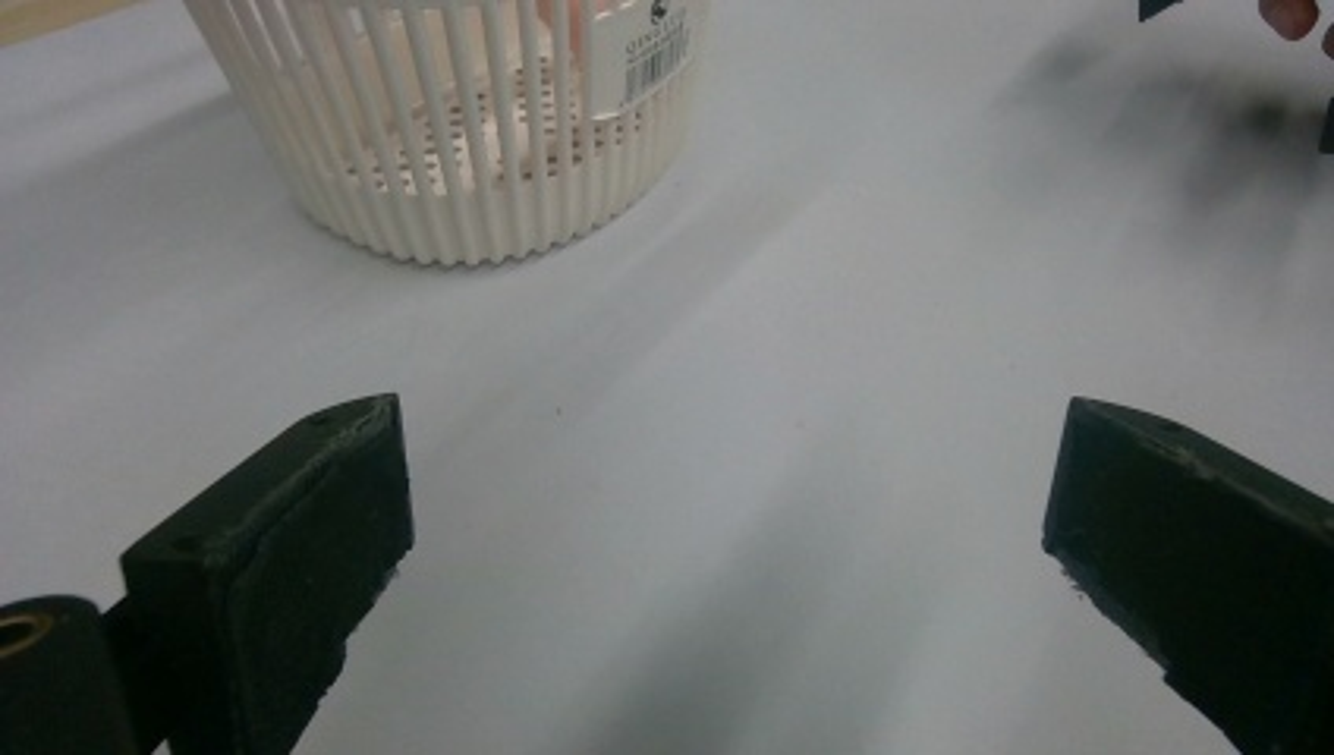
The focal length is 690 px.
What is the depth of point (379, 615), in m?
0.152
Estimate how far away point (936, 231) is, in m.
0.242
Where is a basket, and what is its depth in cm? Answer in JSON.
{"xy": [470, 121], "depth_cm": 16.7}
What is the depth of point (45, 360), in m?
0.184
